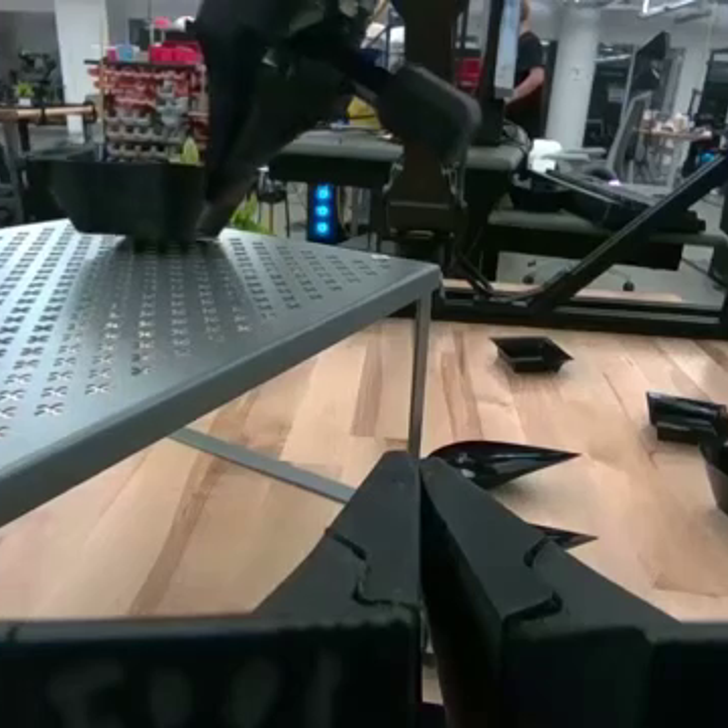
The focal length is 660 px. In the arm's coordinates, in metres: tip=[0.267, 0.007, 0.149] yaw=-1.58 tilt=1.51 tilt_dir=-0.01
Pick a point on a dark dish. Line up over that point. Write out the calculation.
Dark dish: at (126, 197)
Going straight down, the gripper lands: below the image
Error right in the image: about -0.132 m
Error up in the image: about 0.244 m
Image right, in the arm's axes = (cos(yaw), sin(yaw)) = (cos(-1.58), sin(-1.58)) = (-0.009, -1.000)
Image up, in the arm's axes = (-sin(yaw), cos(yaw)) = (1.000, -0.009)
Move = error right * image right + error up * image up = -0.132 * (-0.009, -1.000) + 0.244 * (1.000, -0.009) = (0.245, 0.130) m
Goal = tip + move = (0.267, 0.007) + (0.245, 0.130) = (0.512, 0.137) m
Length of the move = sqrt(0.245^2 + 0.130^2) = 0.277 m
Lined up before moving (within 0.02 m)? 0.277 >= 0.02, so no
